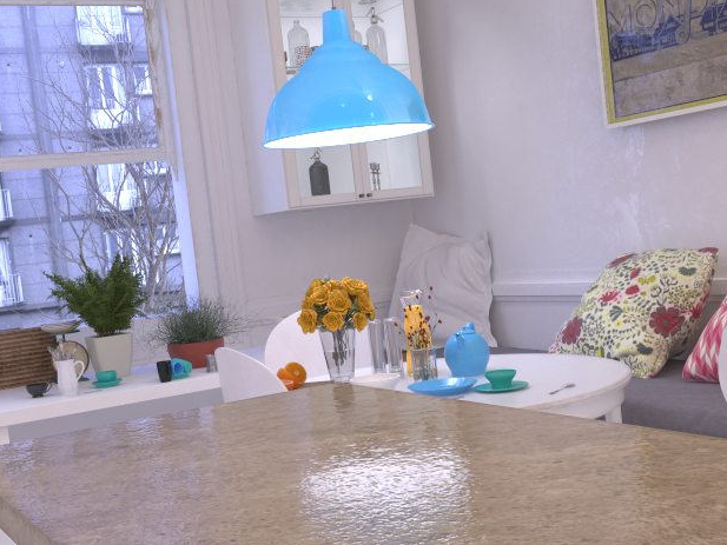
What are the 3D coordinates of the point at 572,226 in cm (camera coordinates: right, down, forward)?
(90, -20, 458)

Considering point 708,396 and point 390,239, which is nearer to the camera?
point 708,396

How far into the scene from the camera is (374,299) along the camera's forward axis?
5463mm

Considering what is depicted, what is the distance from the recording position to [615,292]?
3.87 meters

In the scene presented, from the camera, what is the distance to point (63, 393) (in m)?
3.80

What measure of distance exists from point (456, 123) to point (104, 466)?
4.12 m

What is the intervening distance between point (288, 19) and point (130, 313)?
1607 mm

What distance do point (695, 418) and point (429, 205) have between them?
8.54 ft

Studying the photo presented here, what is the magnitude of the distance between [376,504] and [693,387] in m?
2.64

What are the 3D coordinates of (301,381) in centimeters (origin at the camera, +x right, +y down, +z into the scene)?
(-19, 33, 318)

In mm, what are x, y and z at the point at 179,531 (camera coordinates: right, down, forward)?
(-170, 240, 957)

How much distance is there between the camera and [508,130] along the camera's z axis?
192 inches

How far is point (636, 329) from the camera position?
146 inches

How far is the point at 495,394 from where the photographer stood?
2787 mm

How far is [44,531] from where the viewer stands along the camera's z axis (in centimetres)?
101

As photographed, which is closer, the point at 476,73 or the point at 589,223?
the point at 589,223

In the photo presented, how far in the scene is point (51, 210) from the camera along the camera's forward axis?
7.94 metres

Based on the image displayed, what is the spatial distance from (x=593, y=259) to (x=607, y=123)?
598mm

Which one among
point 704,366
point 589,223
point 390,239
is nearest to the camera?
point 704,366

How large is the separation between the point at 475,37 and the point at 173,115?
4.90 feet

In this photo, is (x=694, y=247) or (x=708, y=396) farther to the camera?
(x=694, y=247)

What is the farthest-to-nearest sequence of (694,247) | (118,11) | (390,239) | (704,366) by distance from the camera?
(390,239)
(118,11)
(694,247)
(704,366)

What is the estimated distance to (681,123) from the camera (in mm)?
4007
